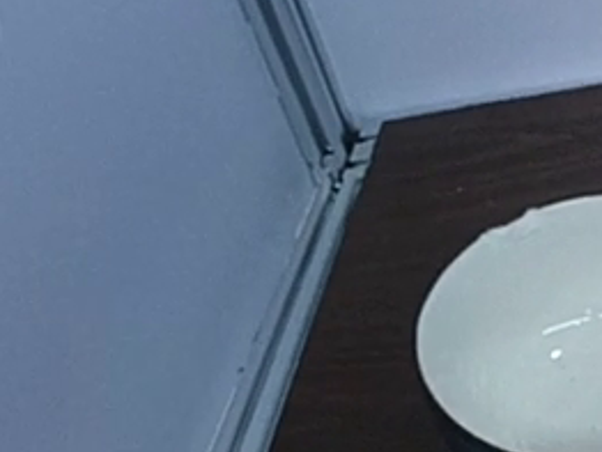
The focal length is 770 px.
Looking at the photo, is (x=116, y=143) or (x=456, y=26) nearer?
(x=116, y=143)

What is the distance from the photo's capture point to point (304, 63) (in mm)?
500

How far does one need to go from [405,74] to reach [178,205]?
7.94 inches

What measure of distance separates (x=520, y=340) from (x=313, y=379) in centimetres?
10.5

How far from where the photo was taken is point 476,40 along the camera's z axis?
47.5 centimetres

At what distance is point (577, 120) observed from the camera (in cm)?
41.3

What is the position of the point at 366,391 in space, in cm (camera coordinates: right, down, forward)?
(2.6, 6.8, 31.3)

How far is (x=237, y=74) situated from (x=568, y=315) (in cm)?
25.7

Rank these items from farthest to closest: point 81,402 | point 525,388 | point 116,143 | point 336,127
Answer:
1. point 336,127
2. point 116,143
3. point 81,402
4. point 525,388

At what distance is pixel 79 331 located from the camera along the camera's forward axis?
0.30 metres

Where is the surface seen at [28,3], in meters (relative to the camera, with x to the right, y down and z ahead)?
(-0.114, -0.088, 0.297)

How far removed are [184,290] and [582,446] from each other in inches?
8.20

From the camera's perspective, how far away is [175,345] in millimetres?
361

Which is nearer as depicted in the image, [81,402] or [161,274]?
[81,402]

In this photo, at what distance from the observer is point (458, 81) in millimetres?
498

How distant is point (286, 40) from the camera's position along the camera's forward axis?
489 millimetres

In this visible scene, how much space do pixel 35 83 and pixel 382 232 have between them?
7.48 inches

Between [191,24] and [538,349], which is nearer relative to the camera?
[538,349]

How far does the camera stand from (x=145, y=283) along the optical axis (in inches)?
13.70

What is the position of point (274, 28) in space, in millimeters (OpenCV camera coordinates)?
(-18, -126, 485)

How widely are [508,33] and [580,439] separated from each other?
0.30m

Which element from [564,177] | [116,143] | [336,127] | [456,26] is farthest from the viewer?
[336,127]

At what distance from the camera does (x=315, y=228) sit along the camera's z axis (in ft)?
1.52
